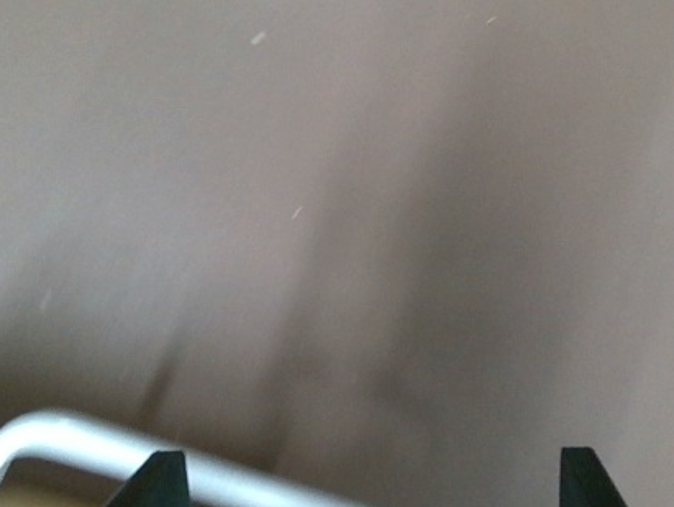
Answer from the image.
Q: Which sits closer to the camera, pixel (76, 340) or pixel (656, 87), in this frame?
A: Pixel (76, 340).
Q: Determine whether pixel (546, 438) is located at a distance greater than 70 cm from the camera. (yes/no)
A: No.
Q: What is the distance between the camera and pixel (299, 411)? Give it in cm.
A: 37.7 cm.
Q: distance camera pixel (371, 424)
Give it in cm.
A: 38.3 cm.
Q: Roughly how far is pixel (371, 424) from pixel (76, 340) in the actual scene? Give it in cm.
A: 17.5 cm.
